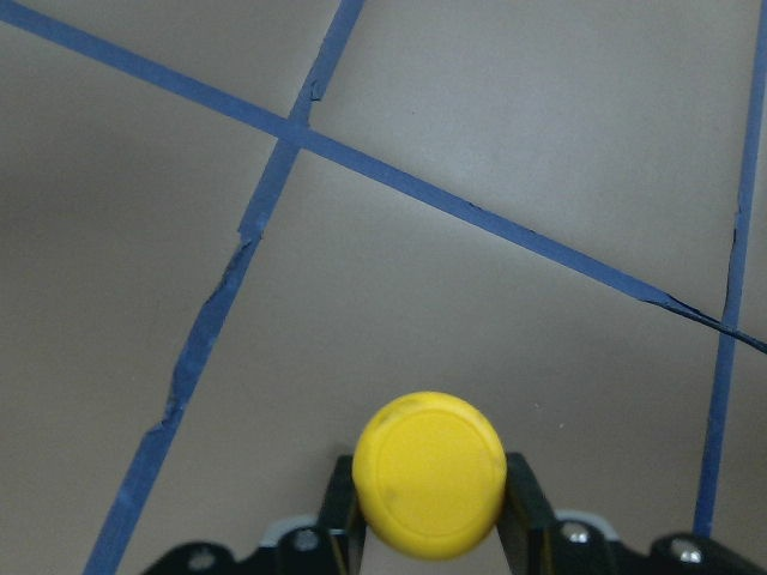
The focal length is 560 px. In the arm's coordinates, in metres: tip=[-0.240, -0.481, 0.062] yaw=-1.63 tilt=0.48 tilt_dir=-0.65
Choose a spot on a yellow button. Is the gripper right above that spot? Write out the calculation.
Yellow button: pixel (429, 460)
Spot straight below the gripper: (427, 489)
Offset right in the picture ≈ -0.007 m
Offset up in the picture ≈ 0.009 m
Picture right, in the arm's axes = (cos(yaw), sin(yaw)) = (cos(-1.63), sin(-1.63)) = (-0.059, -0.998)
Picture up, in the arm's axes = (-sin(yaw), cos(yaw)) = (0.998, -0.059)
Move = offset right × picture right + offset up × picture up = -0.007 × (-0.059, -0.998) + 0.009 × (0.998, -0.059) = (0.009, 0.006) m
Target = tip + move = (-0.240, -0.481) + (0.009, 0.006) = (-0.231, -0.475) m
Distance to move = √(0.009² + 0.006²) = 0.011 m
Lined up (within 0.02 m)? 0.011 < 0.02, so yes
